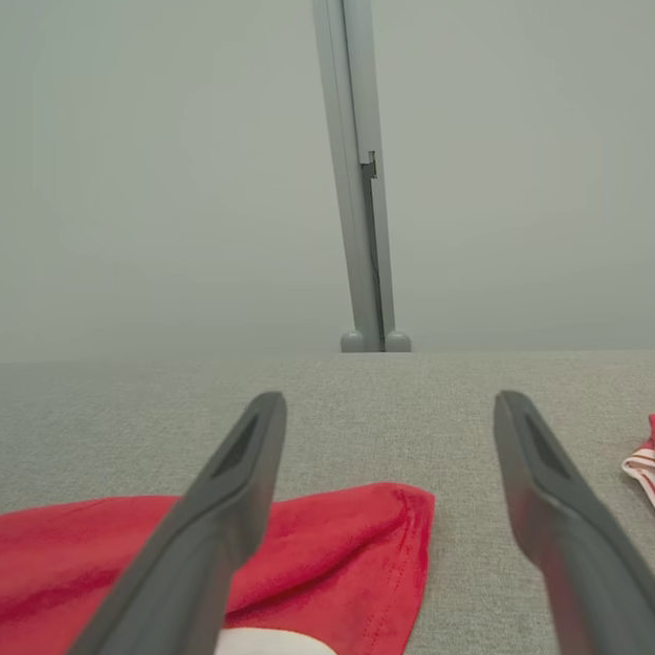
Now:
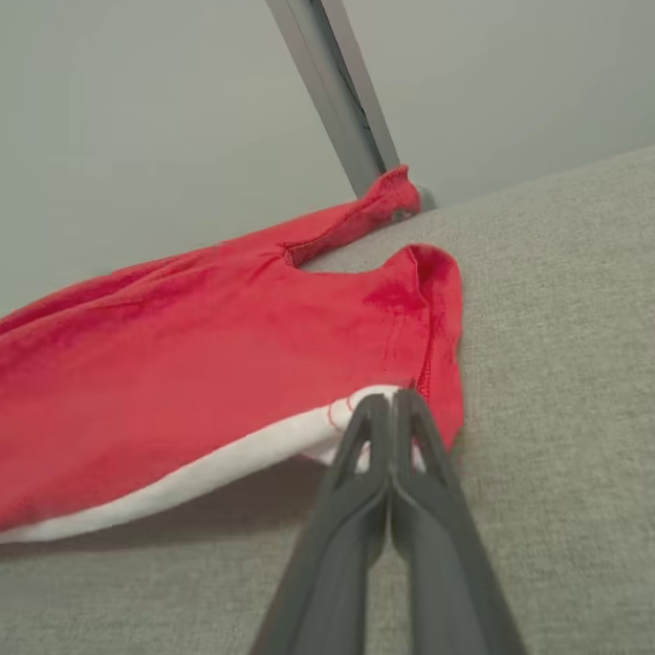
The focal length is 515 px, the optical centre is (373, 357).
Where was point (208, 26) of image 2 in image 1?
[289, 187]
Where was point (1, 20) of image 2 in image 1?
[140, 132]
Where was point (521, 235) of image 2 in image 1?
[475, 379]
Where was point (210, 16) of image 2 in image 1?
[293, 182]
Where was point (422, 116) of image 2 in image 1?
[417, 289]
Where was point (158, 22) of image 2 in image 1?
[255, 173]
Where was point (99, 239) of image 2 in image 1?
[134, 300]
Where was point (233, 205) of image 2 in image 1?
[256, 307]
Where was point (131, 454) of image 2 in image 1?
hidden
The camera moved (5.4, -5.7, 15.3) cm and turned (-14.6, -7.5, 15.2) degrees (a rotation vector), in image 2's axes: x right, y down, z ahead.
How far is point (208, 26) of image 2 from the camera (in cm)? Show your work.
In image 1: (289, 187)
Lens distortion: small
Without the rotation = (289, 187) rotated by (14.6, 7.5, -15.2) degrees = (287, 55)
Shift in x = 287 − 208 = 79 px
Pixels from centre = 287 − 373 = -86 px
Depth = (focal length × move right − pixels from centre × move ahead) / shift = (515 × 5.4 − (-86) × 15.3) / 79 = (2781 − (-1315.8)) / 79 = 4096.8 / 79 = 51.9 cm
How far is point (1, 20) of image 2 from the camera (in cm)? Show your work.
In image 1: (140, 132)
Lens distortion: too large to triangulate
Depth by eye ≈ 53.4 cm
